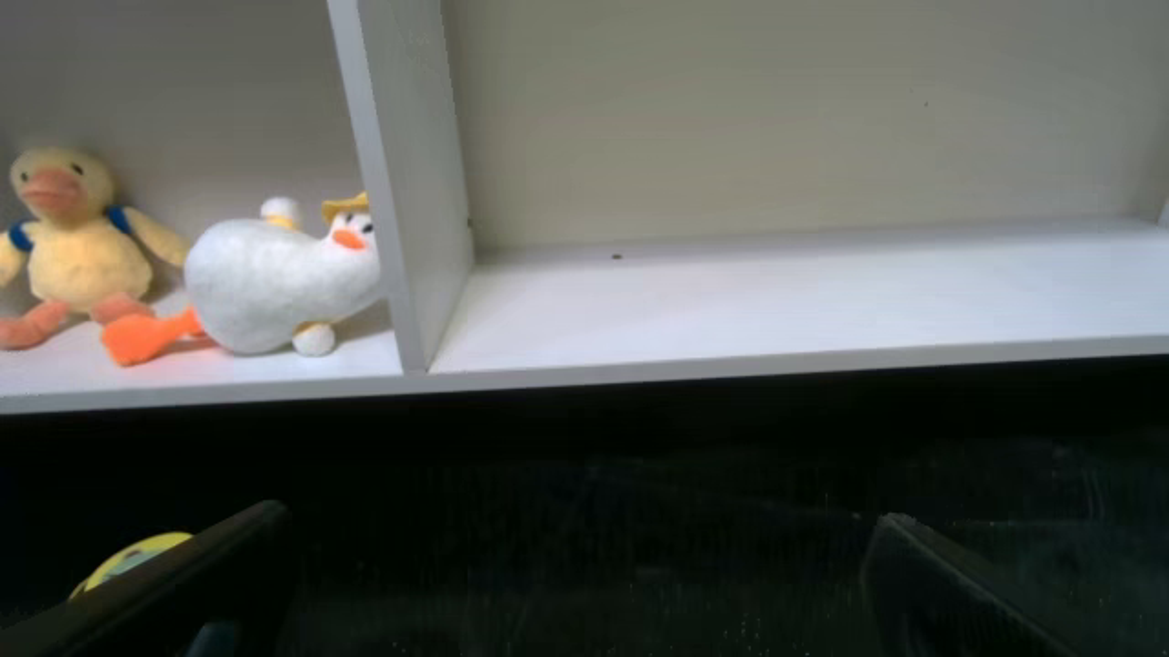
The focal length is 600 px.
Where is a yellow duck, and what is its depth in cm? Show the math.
Position in the image: (92, 272)
Edges: (94, 159), (94, 320)
Size in pixels = 320 - 159 = 161 px
Real size ~ 10.8 cm
Depth = focal length * real size / size in pixels = 600 * 10.8 / 161 = 40.2 cm
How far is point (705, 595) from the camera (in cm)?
28.6
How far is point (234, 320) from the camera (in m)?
0.324
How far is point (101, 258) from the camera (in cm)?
38.6
